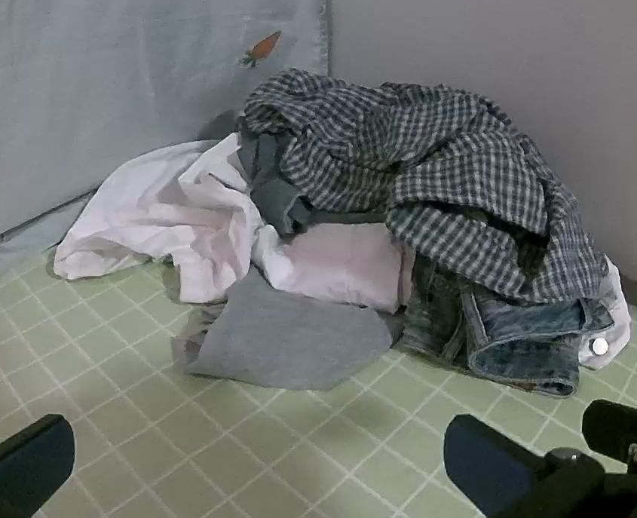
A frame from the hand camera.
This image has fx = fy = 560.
Question: Tell me how far into the scene the spot at pixel [610, 239] sits, measured from the camera.
Answer: Measured from the camera, the spot at pixel [610, 239] is 57.8 centimetres away.

Question: Give the depth of the spot at pixel [119, 491] relative to the camera.
Answer: The estimated depth of the spot at pixel [119, 491] from the camera is 36.1 centimetres.

Question: How far into the scene is the spot at pixel [400, 277], counting from the camera?
Answer: The distance from the camera to the spot at pixel [400, 277] comes out to 50.5 centimetres.

Question: Report the depth value at the spot at pixel [355, 259].
Answer: The camera sees the spot at pixel [355, 259] at a depth of 52.6 centimetres.

Question: From this vantage point, how far off is the spot at pixel [210, 390]?
Answer: From the viewpoint of this photo, the spot at pixel [210, 390] is 44.8 centimetres away.

Question: Estimate the camera's range to the spot at pixel [278, 364].
Answer: The spot at pixel [278, 364] has a depth from the camera of 45.5 centimetres.

Question: Camera distance of the spot at pixel [614, 481]?
Answer: The camera depth at the spot at pixel [614, 481] is 8.6 centimetres.

